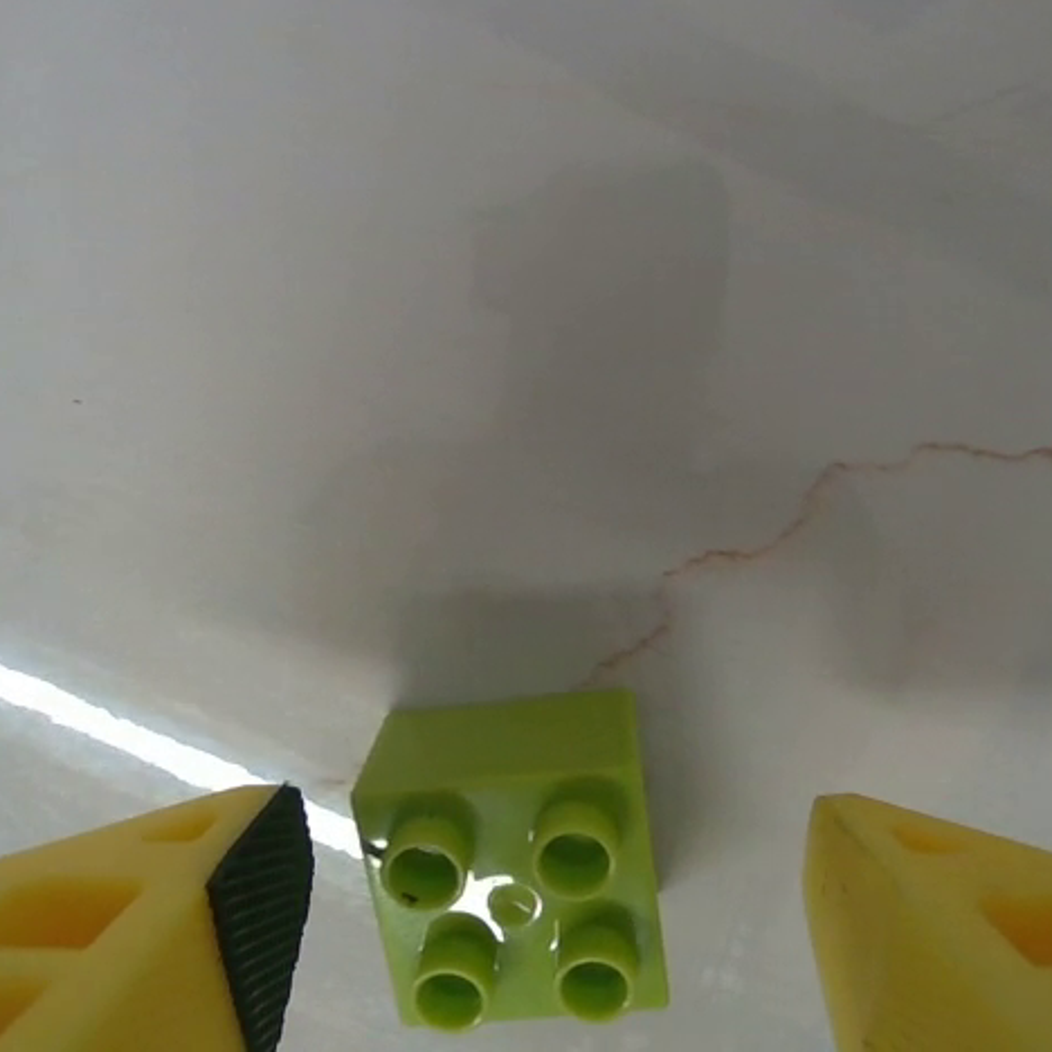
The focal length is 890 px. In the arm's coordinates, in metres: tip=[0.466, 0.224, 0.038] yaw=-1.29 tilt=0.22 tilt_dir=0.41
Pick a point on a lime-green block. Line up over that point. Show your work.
Lime-green block: at (504, 828)
Going straight down, the gripper lands at: (554, 828)
Error right in the image ~ -0.006 m
Error up in the image ~ -0.001 m
Image right, in the arm's axes = (cos(yaw), sin(yaw)) = (cos(-1.29), sin(-1.29)) = (0.277, -0.961)
Image up, in the arm's axes = (-sin(yaw), cos(yaw)) = (0.961, 0.277)
Move = error right * image right + error up * image up = -0.006 * (0.277, -0.961) + (-0.001) * (0.961, 0.277) = (-0.003, 0.005) m
New position = tip + move = (0.466, 0.224) + (-0.003, 0.005) = (0.463, 0.229) m
Length of the move = sqrt((-0.003)**2 + 0.005**2) = 0.006 m
Lined up before the move (within 0.02 m)? 0.006 < 0.02, so yes
